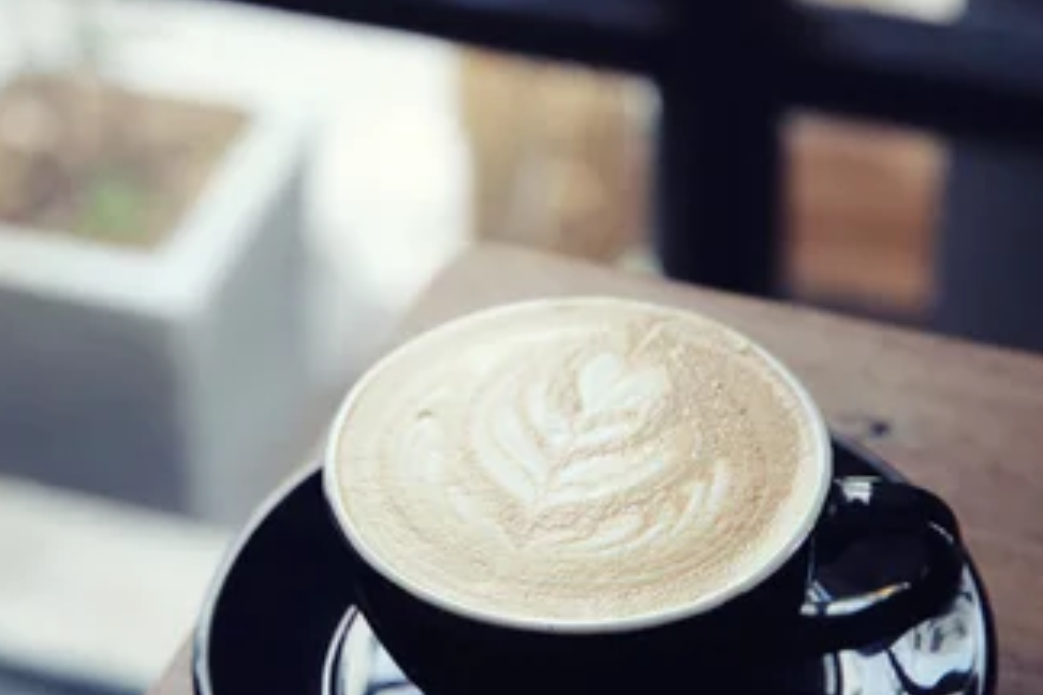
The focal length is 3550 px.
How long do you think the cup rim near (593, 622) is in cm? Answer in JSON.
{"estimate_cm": 9.4}
